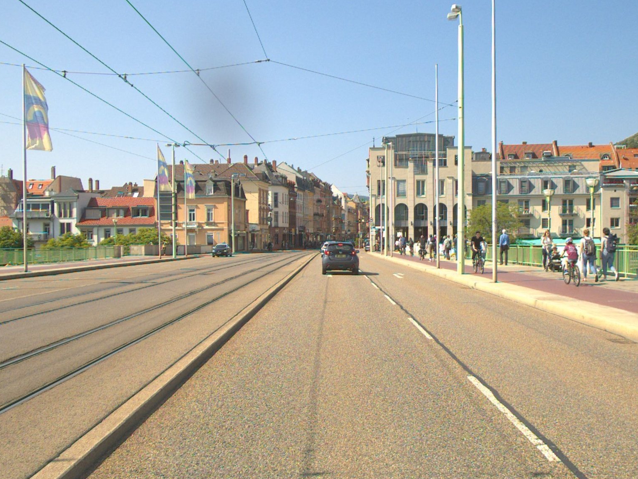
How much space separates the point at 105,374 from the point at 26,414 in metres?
1.72

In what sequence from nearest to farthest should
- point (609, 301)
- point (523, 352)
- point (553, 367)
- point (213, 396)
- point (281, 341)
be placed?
1. point (213, 396)
2. point (553, 367)
3. point (523, 352)
4. point (281, 341)
5. point (609, 301)

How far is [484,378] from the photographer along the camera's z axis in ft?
24.6

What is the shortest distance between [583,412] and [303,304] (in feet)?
34.7

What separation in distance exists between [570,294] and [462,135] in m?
13.1

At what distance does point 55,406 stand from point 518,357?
5.67 meters

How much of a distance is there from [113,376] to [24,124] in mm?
30849

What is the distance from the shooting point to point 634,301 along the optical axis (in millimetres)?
14111

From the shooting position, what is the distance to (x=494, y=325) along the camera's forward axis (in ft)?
40.4

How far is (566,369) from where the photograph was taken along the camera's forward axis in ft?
26.3

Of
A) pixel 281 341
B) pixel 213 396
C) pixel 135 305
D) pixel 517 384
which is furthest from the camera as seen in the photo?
pixel 135 305

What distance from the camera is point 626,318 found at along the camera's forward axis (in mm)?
11637

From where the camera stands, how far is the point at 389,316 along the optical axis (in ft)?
45.2

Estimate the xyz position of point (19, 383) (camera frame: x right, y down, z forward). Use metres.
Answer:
(-3.06, 1.41, 7.08)

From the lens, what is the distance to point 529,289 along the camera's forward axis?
1885cm

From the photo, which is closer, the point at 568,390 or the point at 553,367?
the point at 568,390

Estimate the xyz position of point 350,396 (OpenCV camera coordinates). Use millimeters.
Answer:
(317, 1501, 6809)

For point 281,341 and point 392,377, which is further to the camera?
point 281,341

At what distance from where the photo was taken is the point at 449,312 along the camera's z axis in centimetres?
1464

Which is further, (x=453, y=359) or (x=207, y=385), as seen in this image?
(x=453, y=359)

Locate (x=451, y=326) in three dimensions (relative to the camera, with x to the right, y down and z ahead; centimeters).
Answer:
(237, 149, 1208)

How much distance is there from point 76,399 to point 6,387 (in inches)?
45.1

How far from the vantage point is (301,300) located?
1746cm
